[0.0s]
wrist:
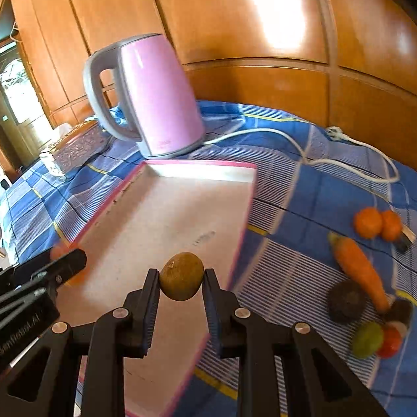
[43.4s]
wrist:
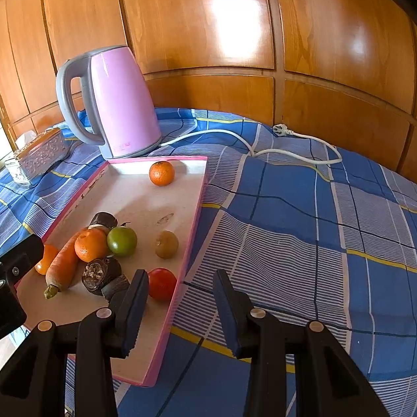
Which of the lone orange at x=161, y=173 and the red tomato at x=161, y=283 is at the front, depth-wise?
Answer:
The red tomato.
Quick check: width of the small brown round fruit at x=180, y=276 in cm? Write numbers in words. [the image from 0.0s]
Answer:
Three centimetres.
